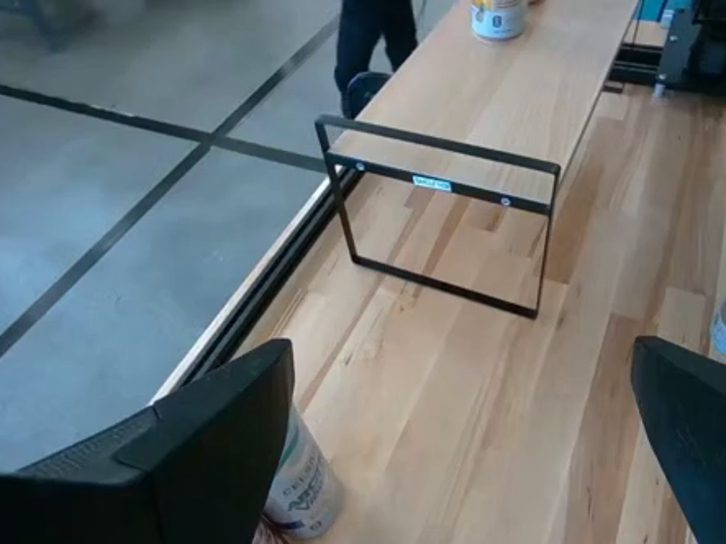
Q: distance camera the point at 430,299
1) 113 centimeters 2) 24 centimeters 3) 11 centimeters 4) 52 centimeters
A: 4)
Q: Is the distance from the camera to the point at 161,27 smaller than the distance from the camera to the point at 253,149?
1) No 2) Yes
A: 1)
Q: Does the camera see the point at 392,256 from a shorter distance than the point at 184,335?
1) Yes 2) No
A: 1)
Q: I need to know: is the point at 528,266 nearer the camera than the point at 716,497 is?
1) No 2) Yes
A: 1)
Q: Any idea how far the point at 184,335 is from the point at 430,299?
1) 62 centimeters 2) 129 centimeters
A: 2)
